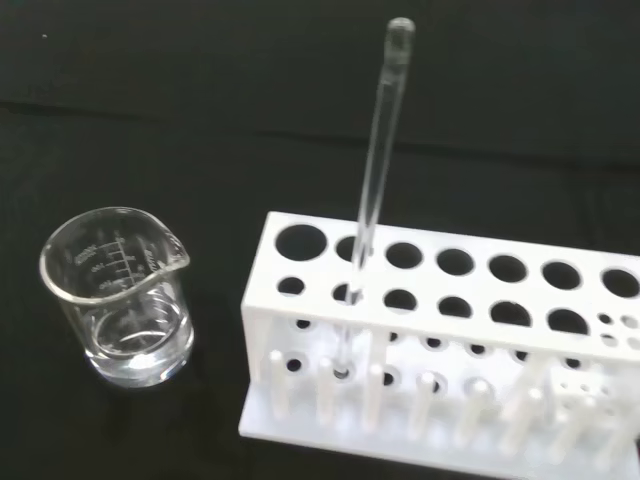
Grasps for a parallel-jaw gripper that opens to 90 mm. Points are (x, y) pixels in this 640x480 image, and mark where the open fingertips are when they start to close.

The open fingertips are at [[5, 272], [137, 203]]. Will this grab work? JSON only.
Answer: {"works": false, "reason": "slips"}

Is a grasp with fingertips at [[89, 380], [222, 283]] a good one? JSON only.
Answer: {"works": false, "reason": "slips"}

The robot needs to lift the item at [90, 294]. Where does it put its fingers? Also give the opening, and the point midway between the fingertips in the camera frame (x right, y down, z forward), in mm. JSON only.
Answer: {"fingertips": [[40, 313], [198, 256]], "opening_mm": 90, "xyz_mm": [-114, 24, 351]}

